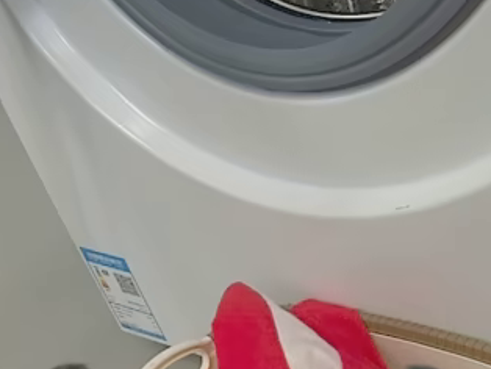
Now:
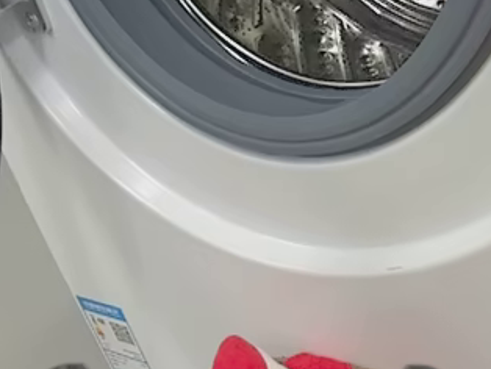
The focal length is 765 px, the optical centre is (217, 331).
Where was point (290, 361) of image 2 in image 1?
[295, 308]
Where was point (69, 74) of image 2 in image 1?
[63, 11]
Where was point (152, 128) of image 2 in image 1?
[150, 67]
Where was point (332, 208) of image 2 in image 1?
[337, 146]
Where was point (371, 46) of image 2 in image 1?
out of view
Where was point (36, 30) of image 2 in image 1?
out of view
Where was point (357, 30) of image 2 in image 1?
out of view
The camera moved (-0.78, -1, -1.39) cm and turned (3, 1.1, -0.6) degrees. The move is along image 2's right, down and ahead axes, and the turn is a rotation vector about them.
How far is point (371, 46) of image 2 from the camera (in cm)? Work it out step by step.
In image 1: out of view, so can't triangulate
Estimated depth ≈ 76.1 cm
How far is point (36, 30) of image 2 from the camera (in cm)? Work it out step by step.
In image 1: out of view, so can't triangulate
Estimated depth ≈ 58.0 cm
